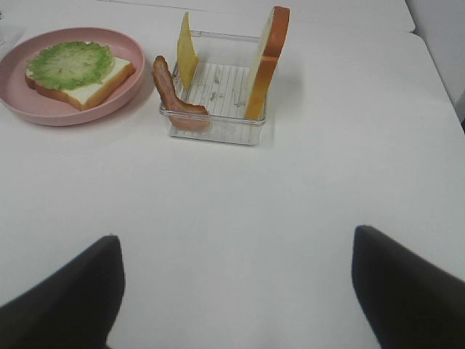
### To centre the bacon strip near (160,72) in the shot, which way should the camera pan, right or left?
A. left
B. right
A

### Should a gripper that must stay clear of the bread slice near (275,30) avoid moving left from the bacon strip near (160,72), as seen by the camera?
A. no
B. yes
A

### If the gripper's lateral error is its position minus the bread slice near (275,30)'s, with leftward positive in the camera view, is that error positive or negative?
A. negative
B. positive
B

